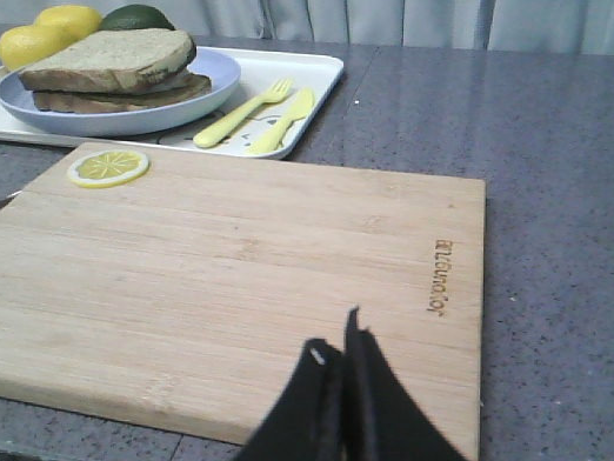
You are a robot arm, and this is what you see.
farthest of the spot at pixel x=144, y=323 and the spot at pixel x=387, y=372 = spot at pixel x=144, y=323
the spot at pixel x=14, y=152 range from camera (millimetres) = 519
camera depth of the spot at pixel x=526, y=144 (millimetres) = 506
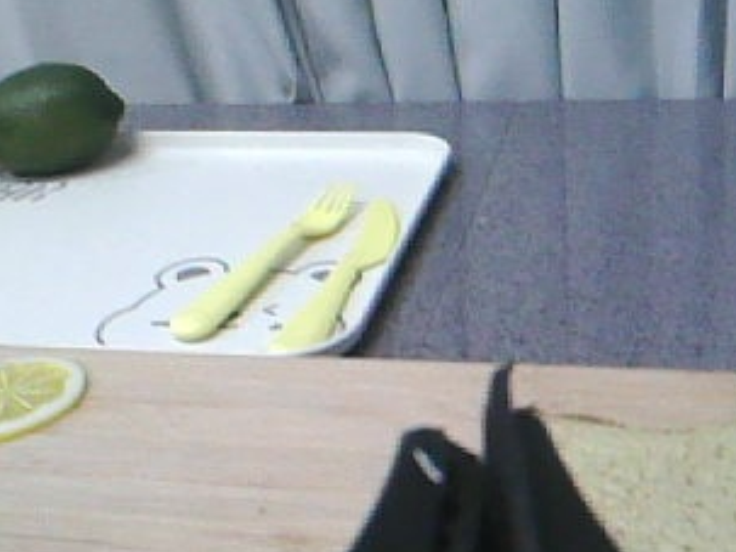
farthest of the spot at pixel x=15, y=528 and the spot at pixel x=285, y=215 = spot at pixel x=285, y=215
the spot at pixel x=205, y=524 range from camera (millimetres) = 404
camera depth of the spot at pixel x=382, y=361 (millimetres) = 483
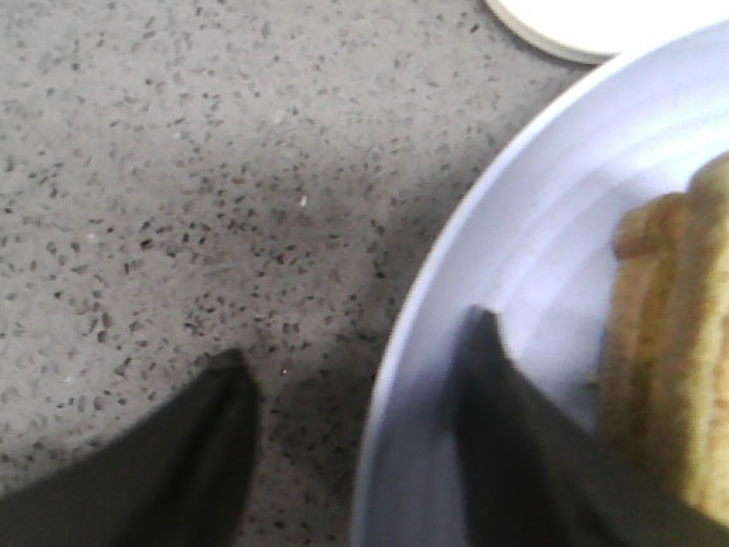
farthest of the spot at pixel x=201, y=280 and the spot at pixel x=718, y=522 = spot at pixel x=201, y=280
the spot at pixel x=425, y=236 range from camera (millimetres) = 144
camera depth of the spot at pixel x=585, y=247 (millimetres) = 139
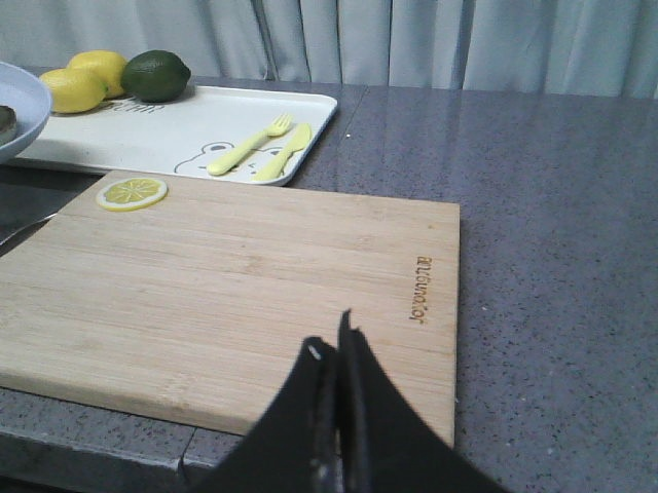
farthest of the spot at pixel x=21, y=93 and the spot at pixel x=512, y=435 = spot at pixel x=21, y=93
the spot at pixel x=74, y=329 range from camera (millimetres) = 312
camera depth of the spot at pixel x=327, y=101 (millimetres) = 669
